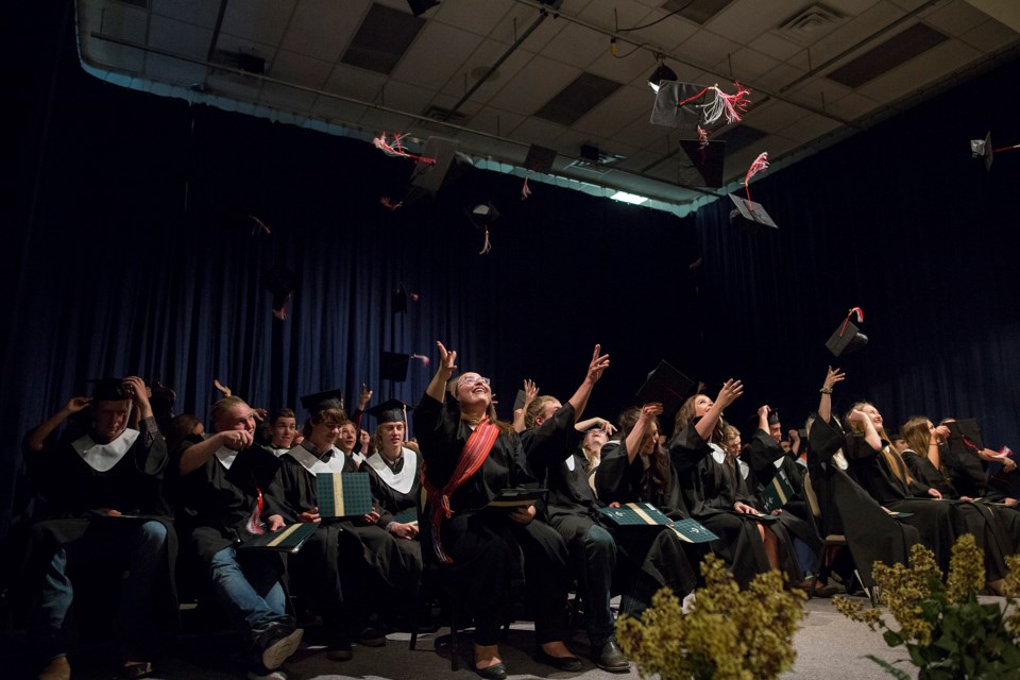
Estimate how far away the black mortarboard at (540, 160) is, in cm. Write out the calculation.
Edges: (526, 155), (554, 163)
True size: about 27.5 cm
Apparent size = sqrt((554 - 526)^2 + (163 - 155)^2) = 29 px
Focal length: about 730 px
Depth = focal length * true size / apparent size = 730 * 27.5 / 29 = 692.2 cm
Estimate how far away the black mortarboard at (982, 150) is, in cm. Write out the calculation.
Edges: (981, 138), (987, 169)
True size: about 28.2 cm
Apparent size = sqrt((987 - 981)^2 + (169 - 138)^2) = 32 px
Depth = focal length * true size / apparent size = 730 * 28.2 / 32 = 643.3 cm
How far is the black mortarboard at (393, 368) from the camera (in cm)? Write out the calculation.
Edges: (379, 366), (409, 366)
True size: about 26.8 cm
Apparent size = 409 - 379 = 30 px
Depth = focal length * true size / apparent size = 730 * 26.8 / 30 = 652.1 cm
